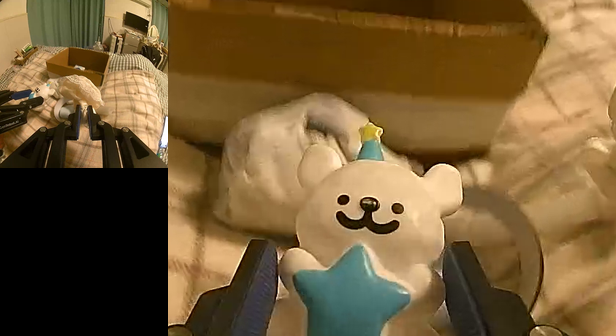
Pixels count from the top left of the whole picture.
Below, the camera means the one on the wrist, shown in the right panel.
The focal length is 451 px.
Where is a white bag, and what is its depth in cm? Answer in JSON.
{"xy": [274, 158], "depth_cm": 19.4}
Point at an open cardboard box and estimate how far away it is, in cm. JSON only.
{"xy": [347, 33], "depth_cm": 21.6}
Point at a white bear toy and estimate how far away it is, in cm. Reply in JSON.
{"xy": [369, 252], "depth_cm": 11.6}
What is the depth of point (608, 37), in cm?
36.3
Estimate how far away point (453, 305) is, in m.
0.105
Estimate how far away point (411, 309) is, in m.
0.111
